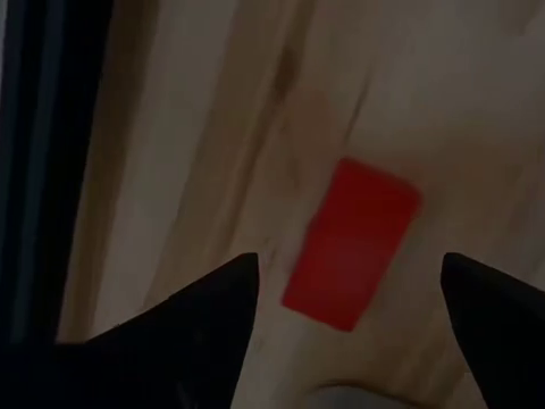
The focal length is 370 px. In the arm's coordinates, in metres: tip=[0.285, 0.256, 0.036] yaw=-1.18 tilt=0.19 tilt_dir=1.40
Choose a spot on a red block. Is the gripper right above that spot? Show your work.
Red block: pixel (352, 241)
Spot straight below the gripper: (360, 246)
Gap right in the image ≈ -0.002 m
Gap up in the image ≈ 0.002 m
Image right, in the arm's axes = (cos(yaw), sin(yaw)) = (cos(-1.18), sin(-1.18)) = (0.381, -0.925)
Image up, in the arm's axes = (-sin(yaw), cos(yaw)) = (0.925, 0.381)
Move = gap right · image right + gap up · image up = -0.002 · (0.381, -0.925) + 0.002 · (0.925, 0.381) = (0.001, 0.003) m
Goal = tip + move = (0.285, 0.256) + (0.001, 0.003) = (0.286, 0.259) m
Length of the move = √(0.001² + 0.003²) = 0.003 m
Lined up (within 0.02 m)? 0.003 < 0.02, so yes
